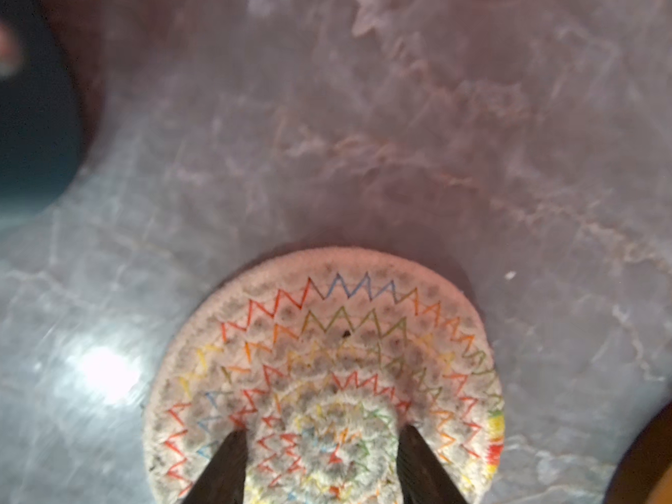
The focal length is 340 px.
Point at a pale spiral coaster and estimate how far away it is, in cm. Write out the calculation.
Position in the image: (334, 347)
Edges: (149, 402), (502, 402)
Apparent size = 502 - 149 = 353 px
Actual size: about 10.1 cm
Depth = focal length * actual size / apparent size = 340 * 10.1 / 353 = 9.7 cm
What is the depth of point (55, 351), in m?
0.09
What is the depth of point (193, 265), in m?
0.09
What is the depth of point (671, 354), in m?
0.11
